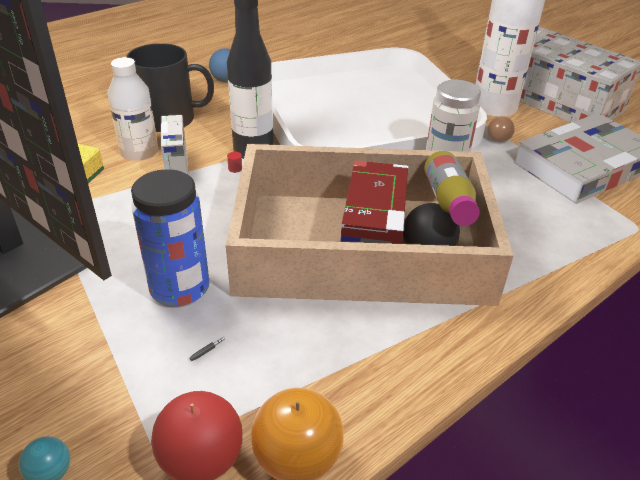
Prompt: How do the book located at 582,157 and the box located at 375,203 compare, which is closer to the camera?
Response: the box

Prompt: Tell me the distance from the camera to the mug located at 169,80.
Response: 36.5 inches

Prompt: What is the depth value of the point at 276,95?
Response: 42.0 inches

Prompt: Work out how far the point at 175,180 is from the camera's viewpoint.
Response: 24.9 inches

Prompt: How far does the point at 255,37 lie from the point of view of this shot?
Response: 32.3 inches

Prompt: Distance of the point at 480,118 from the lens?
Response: 38.4 inches

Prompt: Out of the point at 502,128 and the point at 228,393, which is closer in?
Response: the point at 228,393

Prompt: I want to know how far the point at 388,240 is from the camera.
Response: 27.0 inches

